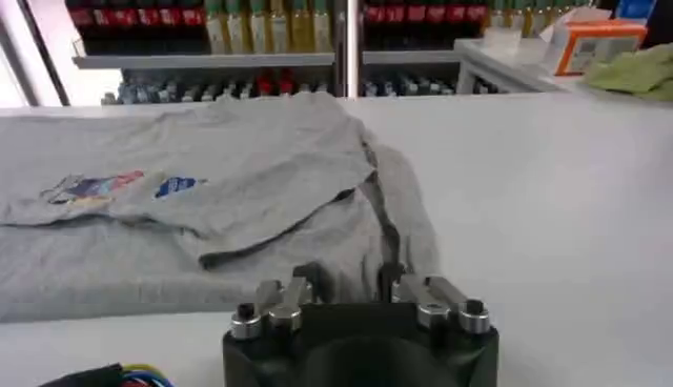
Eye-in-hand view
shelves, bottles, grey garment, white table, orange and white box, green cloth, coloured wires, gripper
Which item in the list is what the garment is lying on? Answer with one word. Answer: Table
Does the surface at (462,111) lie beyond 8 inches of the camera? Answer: yes
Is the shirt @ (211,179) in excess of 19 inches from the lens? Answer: no
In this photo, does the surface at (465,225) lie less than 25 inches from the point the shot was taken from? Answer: yes
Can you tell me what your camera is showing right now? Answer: A grey garment with colourful printed or stitched patches lies on a white table in front of my gripper, with shelves of bottles behind it and an orange and white box and a green cloth at the upper right.
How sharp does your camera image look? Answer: Somewhat soft and blurry
